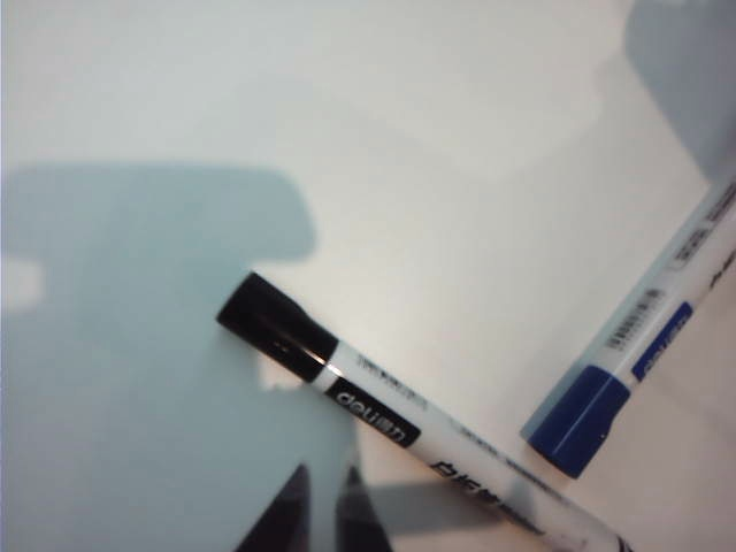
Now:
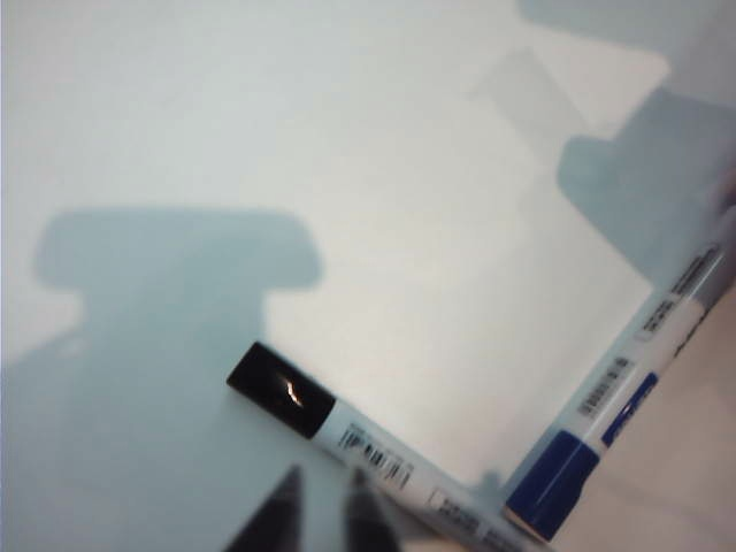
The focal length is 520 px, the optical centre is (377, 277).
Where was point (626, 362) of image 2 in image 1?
[657, 293]
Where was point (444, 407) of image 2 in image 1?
[459, 344]
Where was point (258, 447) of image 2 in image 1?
[254, 390]
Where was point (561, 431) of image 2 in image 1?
[589, 366]
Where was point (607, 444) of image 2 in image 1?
[639, 378]
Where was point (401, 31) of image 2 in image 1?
out of view
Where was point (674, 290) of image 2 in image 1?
[709, 216]
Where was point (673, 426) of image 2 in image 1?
[702, 361]
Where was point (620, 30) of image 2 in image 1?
out of view
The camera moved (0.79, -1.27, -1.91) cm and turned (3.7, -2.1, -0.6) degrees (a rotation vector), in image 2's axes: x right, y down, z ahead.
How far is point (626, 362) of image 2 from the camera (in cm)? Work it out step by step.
Match in image 1: (657, 293)
Lens distortion: small
With the camera's turn undone = (657, 293) rotated by (-3.7, 2.1, 0.6) degrees = (683, 331)
Disparity in x = 683 - 626 = 57 px
Pixels from centre = 683 - 377 = 306 px
Depth = (focal length * move right - pixels from centre * move ahead) / disparity = (520 * 0.79 - 306 * (-1.91)) / 57 = (410.8 - (-584.46)) / 57 = 995.26 / 57 = 17.5 cm
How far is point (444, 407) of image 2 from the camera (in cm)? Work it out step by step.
Match in image 1: (459, 344)
Lens distortion: small
With the camera's turn undone = (459, 344) rotated by (-3.7, 2.1, 0.6) degrees = (479, 380)
Disparity in x = 479 - 444 = 35 px
Pixels from centre = 479 - 377 = 102 px
Depth = (focal length * move right - pixels from centre * move ahead) / disparity = (520 * 0.79 - 102 * (-1.91)) / 35 = (410.8 - (-194.82)) / 35 = 605.62 / 35 = 17.3 cm
